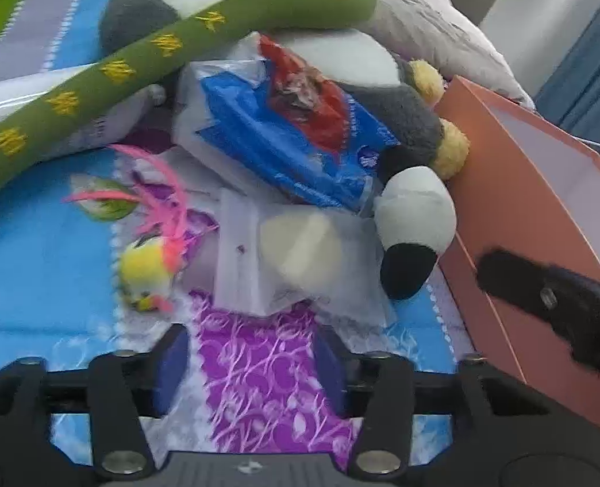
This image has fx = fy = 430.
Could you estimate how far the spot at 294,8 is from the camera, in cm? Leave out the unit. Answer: 28.3
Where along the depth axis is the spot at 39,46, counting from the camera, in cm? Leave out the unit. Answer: 29.8
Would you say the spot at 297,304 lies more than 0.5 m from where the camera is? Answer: no
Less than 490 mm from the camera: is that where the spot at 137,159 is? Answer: yes
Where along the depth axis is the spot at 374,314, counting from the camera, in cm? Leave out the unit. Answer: 24.0
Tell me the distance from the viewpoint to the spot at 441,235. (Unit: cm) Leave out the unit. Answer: 24.0
